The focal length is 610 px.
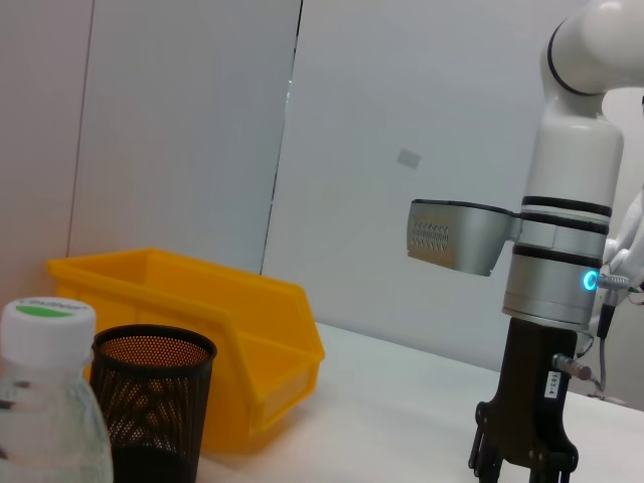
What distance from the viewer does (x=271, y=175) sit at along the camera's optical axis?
929 mm

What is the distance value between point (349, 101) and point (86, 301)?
1.672 ft

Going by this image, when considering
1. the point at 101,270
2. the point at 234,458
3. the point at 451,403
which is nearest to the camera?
the point at 234,458

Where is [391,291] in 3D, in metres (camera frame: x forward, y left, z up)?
(0.887, -0.111, -0.069)

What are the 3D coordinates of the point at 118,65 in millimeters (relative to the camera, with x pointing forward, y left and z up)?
(581, 185, 168)

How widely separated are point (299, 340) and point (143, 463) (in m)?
0.221

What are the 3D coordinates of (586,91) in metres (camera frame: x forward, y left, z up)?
(0.436, -0.190, 0.108)

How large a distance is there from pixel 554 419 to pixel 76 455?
328 millimetres

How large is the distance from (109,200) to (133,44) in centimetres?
15.2

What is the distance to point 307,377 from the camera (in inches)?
22.22

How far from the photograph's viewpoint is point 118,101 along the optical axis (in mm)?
591

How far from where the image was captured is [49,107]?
0.517 meters

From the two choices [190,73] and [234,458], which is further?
[190,73]

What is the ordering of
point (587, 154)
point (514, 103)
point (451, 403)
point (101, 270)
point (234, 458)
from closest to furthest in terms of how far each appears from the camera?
point (587, 154)
point (234, 458)
point (101, 270)
point (451, 403)
point (514, 103)

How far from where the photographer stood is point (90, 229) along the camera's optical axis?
59.0 cm

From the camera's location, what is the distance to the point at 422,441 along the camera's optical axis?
576mm

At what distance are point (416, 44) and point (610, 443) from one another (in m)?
0.549

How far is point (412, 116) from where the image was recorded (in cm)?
85.8

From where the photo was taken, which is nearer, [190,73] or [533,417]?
[533,417]

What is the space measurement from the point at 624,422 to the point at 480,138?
391 millimetres

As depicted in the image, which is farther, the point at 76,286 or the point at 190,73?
the point at 190,73

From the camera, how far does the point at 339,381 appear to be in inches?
27.36

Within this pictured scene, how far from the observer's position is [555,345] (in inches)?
16.80
